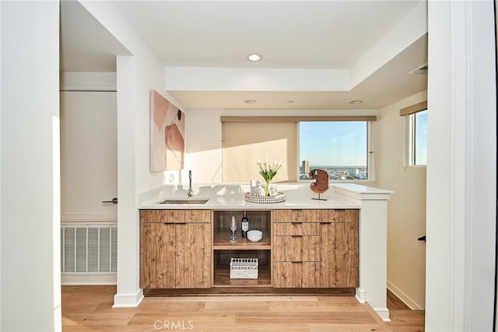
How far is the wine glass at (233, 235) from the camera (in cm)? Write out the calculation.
Edge pixels: (233, 225), (233, 242)
Actual size ≈ 17.6 cm
Size in pixels = 242 - 225 = 17 px
Focal length ≈ 250 px
Depth = focal length × actual size / size in pixels = 250 × 17.6 / 17 = 258.8 cm
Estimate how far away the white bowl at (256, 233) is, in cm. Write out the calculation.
Edge pixels: (246, 233), (262, 233)
Actual size ≈ 16.0 cm
Size in pixels = 262 - 246 = 16 px
Depth = focal length × actual size / size in pixels = 250 × 16.0 / 16 = 250.0 cm
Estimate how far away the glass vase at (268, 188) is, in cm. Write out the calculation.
Edge pixels: (268, 178), (266, 196)
Actual size ≈ 19.0 cm
Size in pixels = √((268 - 266)² + (196 - 178)²) = 18 px
Depth = focal length × actual size / size in pixels = 250 × 19.0 / 18 = 263.9 cm
